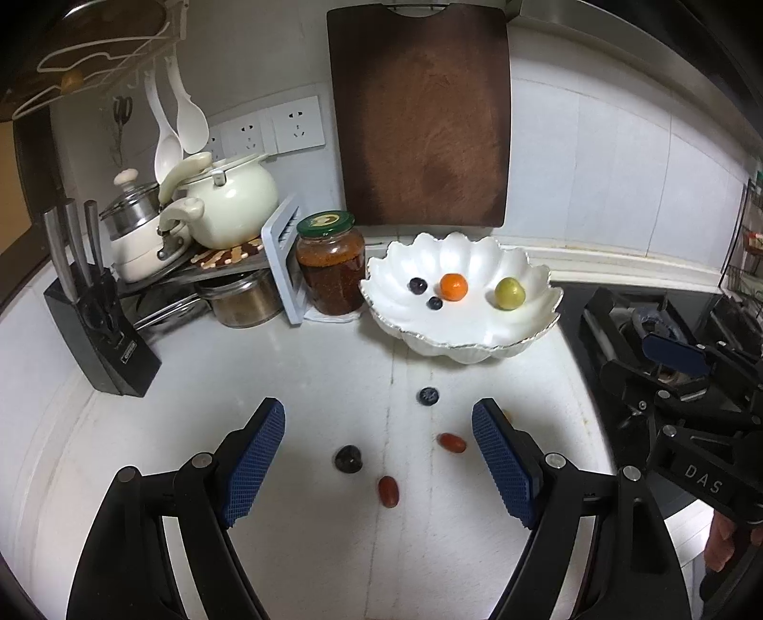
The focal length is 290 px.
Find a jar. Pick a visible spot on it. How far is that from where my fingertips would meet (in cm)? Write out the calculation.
Where the fingertips would meet: at (377, 399), depth ~ 13.1 cm
Jar: at (329, 248), depth ~ 38.1 cm
Forward = object depth - fingertip depth = 38.1 - 13.1 = 25.0 cm
Right of the fingertips ~ -6.4 cm
Down from the fingertips ~ -13.6 cm
Total distance = sqrt(forward**2 + right**2 + down**2) = sqrt(25.0**2 + (-6.4)**2 + (-13.6)**2) = 29.2 cm
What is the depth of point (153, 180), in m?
0.34
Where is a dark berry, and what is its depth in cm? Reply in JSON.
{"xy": [348, 461], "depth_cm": 25.7}
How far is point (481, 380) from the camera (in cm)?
33.7
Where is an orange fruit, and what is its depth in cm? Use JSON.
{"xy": [454, 287], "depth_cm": 42.8}
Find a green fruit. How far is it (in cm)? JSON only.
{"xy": [510, 294], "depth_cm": 39.3}
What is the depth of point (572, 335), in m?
0.37
